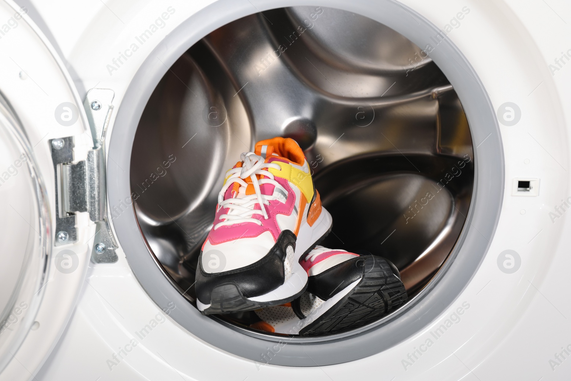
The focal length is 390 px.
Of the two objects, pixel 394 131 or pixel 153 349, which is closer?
pixel 153 349

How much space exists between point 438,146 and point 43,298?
0.74m

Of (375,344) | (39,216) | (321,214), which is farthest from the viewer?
(321,214)

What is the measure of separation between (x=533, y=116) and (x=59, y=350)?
2.20 feet

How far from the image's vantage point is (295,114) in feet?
2.95

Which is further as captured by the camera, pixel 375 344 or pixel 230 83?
pixel 230 83

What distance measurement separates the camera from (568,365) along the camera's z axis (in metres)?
0.49

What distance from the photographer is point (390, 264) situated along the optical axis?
66cm

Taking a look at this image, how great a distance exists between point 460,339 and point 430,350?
0.13ft

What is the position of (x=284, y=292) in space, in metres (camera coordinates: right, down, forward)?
(0.00, 0.15, 0.58)

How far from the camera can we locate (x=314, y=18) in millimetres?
814

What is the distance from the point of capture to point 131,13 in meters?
0.45

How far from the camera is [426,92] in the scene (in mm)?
804

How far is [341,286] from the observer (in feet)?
2.09

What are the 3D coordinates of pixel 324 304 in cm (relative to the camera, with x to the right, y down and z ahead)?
(7, 19, 65)

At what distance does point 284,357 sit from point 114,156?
0.36 m

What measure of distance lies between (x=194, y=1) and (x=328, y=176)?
21.5 inches

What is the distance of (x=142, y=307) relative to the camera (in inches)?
20.5

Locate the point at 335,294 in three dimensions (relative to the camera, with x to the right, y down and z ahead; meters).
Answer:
(0.08, 0.17, 0.64)

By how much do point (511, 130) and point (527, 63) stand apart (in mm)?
76

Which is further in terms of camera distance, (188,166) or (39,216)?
(188,166)

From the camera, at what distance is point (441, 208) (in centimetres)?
81

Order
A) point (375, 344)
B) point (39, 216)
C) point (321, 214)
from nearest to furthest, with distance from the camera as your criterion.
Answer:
point (39, 216) < point (375, 344) < point (321, 214)
